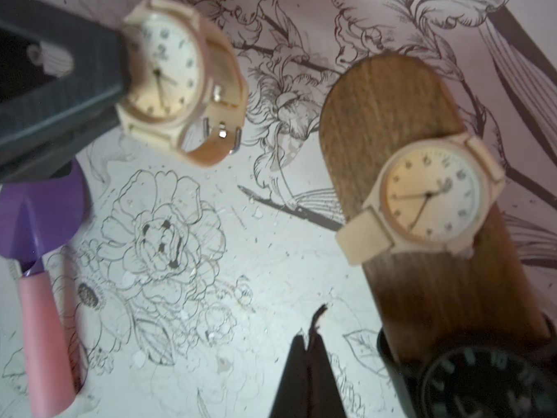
please estimate depth for the spot at pixel column 346, row 176
Use centimetres.
10.2
Give me the depth of the held watch at column 163, row 74. Use centimetres.
8.4
Tell me the distance between the held watch at column 163, row 74 and the spot at pixel column 306, row 141. Use centimetres.
11.7
In terms of depth, which comes first from the camera: the stand at column 380, row 100 or the pink handle at column 48, row 338?
stand
